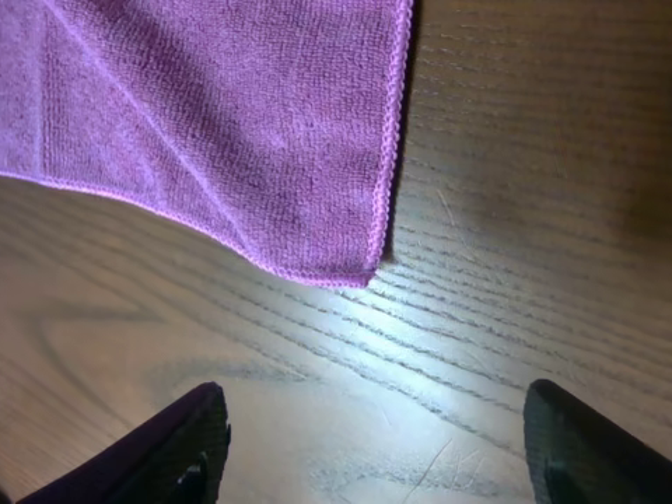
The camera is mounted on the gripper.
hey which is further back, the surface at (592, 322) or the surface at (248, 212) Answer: surface at (248, 212)
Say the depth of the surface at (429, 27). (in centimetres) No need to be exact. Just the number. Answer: 13
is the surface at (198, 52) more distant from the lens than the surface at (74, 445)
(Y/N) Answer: N
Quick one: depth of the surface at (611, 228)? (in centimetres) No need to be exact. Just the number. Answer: 12
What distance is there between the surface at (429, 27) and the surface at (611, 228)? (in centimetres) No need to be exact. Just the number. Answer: 8
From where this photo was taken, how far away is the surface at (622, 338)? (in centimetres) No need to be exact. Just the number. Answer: 12
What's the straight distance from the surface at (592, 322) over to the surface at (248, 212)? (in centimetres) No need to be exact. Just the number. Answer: 11
